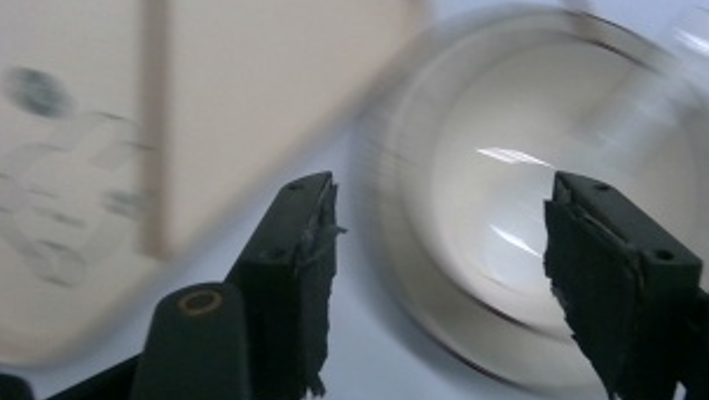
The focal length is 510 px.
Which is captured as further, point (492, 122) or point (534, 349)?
point (492, 122)

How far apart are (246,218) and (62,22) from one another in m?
0.14

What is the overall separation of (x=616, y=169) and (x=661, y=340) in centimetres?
20.7

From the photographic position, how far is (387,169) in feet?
0.84

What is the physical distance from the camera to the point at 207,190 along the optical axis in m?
0.26

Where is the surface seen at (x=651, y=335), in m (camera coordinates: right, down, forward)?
(0.042, 0.019, 0.069)

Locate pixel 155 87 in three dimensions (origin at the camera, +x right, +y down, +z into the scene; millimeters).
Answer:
(-101, -58, 267)

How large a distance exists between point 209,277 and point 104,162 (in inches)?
3.06

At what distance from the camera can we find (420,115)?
9.73 inches

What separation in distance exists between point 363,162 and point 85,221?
0.14m

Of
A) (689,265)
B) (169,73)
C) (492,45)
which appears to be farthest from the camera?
(169,73)

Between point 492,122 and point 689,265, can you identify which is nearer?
point 689,265

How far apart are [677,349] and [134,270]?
0.23 m

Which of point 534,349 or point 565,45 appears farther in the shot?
point 565,45

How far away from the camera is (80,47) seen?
272 mm

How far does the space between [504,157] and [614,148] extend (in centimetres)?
5.9

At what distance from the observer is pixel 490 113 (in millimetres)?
256

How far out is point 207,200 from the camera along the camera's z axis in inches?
10.03

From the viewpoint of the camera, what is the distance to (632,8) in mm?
284

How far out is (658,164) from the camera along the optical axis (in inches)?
9.70

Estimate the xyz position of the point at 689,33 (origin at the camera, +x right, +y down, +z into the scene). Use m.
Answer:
(0.199, -0.099, 0.282)

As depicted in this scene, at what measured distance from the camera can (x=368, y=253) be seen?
249 millimetres

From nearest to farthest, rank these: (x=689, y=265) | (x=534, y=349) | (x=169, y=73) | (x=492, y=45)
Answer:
(x=689, y=265)
(x=534, y=349)
(x=492, y=45)
(x=169, y=73)
